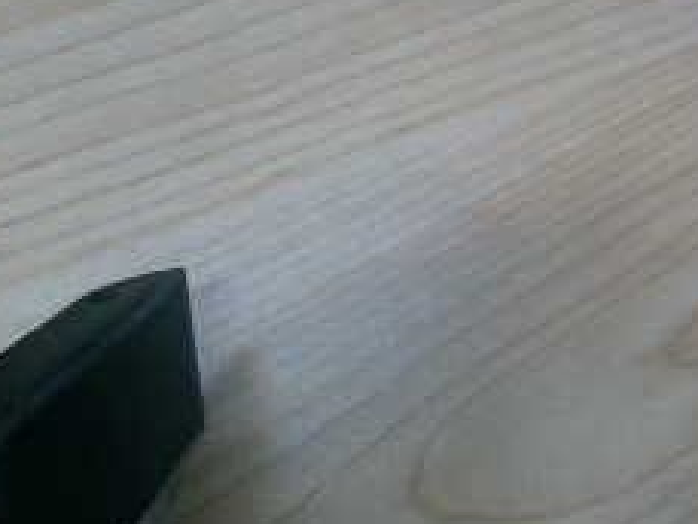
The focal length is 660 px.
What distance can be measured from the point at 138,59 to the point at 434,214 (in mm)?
65

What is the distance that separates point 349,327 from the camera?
104 millimetres

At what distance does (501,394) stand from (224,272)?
0.048 metres

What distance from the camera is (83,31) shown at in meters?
0.138

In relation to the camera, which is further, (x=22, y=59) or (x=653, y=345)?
(x=22, y=59)

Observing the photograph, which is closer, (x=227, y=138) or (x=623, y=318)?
(x=623, y=318)

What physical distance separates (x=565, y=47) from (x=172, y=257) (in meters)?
0.080

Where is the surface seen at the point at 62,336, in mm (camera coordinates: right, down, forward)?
(-29, 8, 75)

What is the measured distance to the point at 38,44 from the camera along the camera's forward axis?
0.453 feet

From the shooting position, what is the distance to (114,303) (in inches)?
3.21

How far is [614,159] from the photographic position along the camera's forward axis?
0.110m

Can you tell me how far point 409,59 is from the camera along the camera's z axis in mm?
125

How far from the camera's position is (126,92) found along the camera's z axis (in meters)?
0.130

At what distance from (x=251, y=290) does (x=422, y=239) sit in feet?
0.093

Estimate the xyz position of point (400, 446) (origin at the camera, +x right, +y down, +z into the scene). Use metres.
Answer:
(0.008, 0.027, 0.095)

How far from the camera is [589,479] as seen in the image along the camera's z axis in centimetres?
8.9

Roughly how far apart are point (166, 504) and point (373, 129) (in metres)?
0.068

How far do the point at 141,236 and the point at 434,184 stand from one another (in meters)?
0.049

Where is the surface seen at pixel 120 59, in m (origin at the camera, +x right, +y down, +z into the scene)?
(-0.042, -0.038, 0.134)

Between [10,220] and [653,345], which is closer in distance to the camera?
[653,345]

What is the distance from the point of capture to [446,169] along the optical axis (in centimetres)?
11.4
